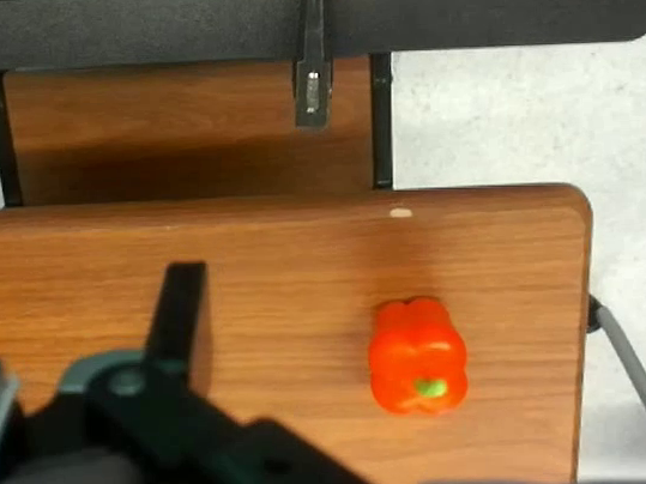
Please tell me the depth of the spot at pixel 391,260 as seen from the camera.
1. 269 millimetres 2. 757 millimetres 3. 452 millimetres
3.
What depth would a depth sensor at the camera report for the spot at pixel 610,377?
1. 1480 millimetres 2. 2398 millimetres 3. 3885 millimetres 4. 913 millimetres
1.
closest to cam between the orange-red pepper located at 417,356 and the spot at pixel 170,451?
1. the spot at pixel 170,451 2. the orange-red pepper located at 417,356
1.
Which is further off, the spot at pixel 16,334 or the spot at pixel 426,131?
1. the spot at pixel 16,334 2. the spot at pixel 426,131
2.
